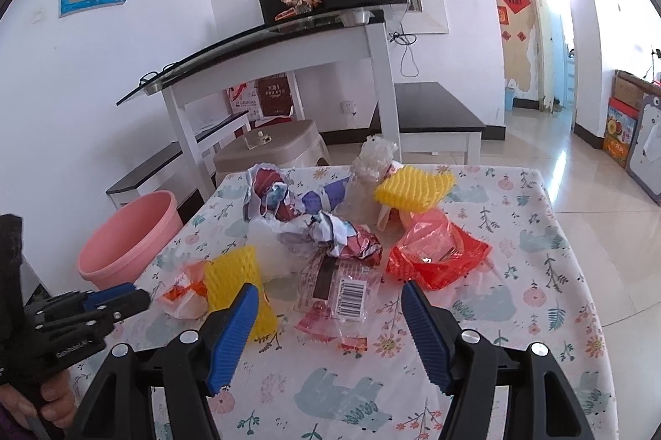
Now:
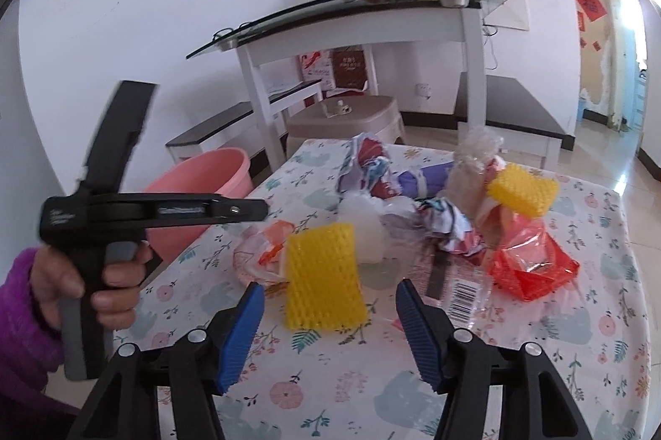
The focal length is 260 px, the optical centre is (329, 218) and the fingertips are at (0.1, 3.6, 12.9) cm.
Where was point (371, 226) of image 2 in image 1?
[271, 246]
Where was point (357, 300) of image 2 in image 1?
[266, 312]
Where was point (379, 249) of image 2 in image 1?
[283, 265]
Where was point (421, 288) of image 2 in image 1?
[308, 291]
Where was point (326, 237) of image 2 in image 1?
[232, 261]
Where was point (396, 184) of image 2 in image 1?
[300, 204]
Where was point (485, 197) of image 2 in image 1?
[383, 202]
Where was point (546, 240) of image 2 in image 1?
[452, 230]
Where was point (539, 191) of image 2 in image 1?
[427, 187]
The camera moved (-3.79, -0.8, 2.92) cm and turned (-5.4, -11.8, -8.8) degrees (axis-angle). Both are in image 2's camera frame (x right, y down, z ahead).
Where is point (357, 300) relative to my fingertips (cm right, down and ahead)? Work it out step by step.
Match in image 1: (266, 312)
Lens distortion: too large to triangulate
Depth ~ 17.4 cm
Right of the camera ~ 1.9 cm
Down from the camera ~ 5.7 cm
From the fingertips = (right, down, depth) - fingertips = (1.9, 5.7, 17.4) - (0.1, 3.6, 12.9) = (1.8, 2.1, 4.5) cm
Would closing now pinch that exact spot? no
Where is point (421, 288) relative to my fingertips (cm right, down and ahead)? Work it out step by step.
Match in image 1: (308, 291)
Lens distortion: too large to triangulate
Depth ~ 14.0 cm
Right of the camera ~ 5.3 cm
Down from the camera ~ 4.1 cm
From the fingertips = (right, down, depth) - fingertips = (5.3, 4.1, 14.0) - (0.1, 3.6, 12.9) = (5.2, 0.5, 1.1) cm
Would closing now pinch that exact spot? no
